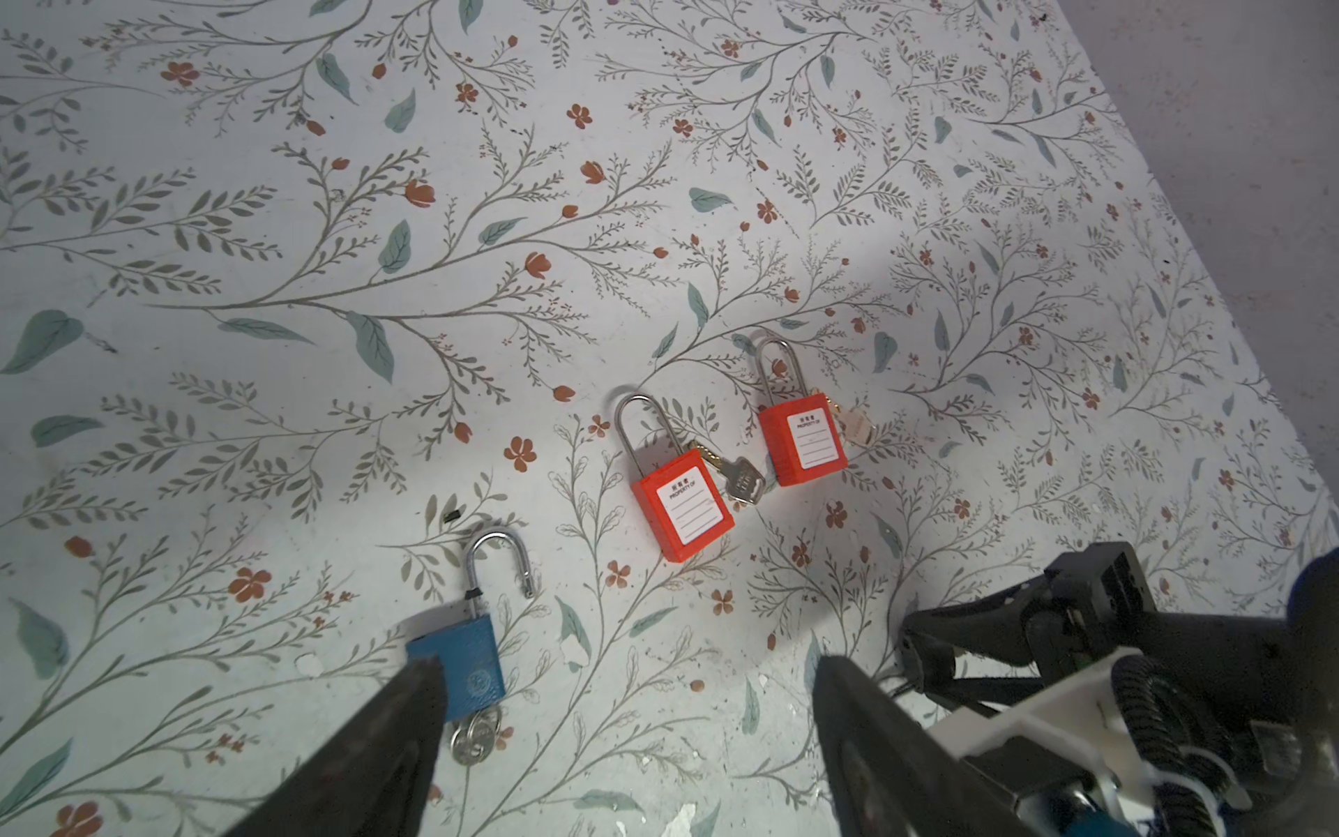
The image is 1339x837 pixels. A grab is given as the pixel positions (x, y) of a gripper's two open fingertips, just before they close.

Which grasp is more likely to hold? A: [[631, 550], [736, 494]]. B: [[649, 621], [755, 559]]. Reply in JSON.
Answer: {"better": "A", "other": "misses"}

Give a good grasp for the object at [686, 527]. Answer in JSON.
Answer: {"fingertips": [[633, 535], [720, 478]]}

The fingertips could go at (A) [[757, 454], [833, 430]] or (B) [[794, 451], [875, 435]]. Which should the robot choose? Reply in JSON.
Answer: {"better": "A", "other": "finger_hits_object"}

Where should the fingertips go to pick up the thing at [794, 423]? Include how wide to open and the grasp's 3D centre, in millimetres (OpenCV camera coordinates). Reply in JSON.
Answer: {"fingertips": [[741, 402], [847, 484]], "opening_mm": 85, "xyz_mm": [103, 18, 293]}

